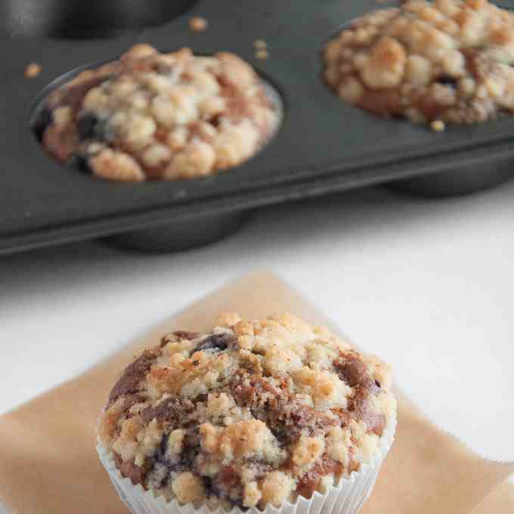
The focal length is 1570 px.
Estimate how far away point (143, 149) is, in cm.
46.7
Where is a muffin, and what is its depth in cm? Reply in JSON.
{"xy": [248, 418], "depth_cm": 35.7}
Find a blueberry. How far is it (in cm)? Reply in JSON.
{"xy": [215, 342], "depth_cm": 37.9}
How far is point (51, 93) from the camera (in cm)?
50.1
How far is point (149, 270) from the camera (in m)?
0.482
